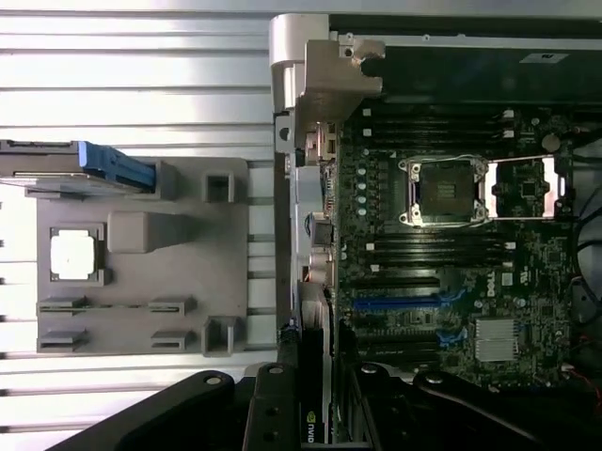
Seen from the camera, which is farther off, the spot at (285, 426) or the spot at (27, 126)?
The spot at (27, 126).

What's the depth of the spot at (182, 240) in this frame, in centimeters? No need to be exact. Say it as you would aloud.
Thirty-seven centimetres.

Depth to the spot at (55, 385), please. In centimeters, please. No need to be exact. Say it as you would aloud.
Thirty-nine centimetres.

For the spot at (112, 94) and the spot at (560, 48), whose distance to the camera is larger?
The spot at (112, 94).

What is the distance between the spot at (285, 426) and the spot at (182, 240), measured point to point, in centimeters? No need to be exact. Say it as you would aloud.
Thirty-two centimetres.

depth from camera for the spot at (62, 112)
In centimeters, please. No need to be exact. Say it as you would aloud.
Thirty-nine centimetres.

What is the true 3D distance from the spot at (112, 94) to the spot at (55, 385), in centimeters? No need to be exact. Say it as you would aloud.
Thirty-two centimetres.

